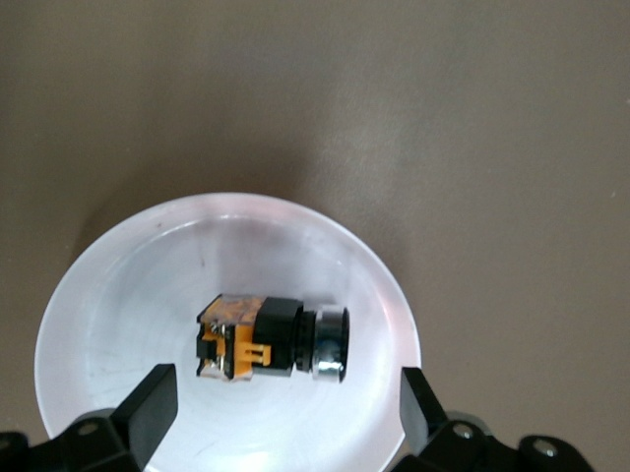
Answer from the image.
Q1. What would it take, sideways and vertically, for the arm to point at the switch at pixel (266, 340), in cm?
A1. Left 1.1 cm and up 1.5 cm.

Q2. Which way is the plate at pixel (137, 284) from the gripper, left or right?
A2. Left.

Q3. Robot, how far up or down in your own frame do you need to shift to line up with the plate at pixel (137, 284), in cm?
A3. Up 3.4 cm.

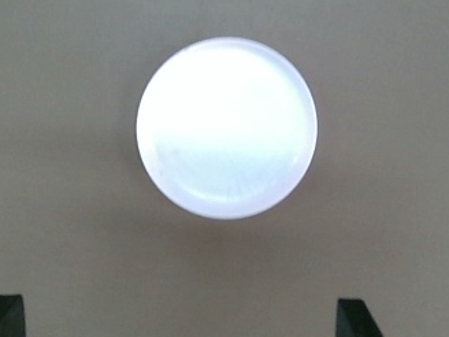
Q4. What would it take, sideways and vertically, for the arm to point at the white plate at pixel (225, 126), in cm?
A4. Right 1.9 cm and up 0.6 cm.

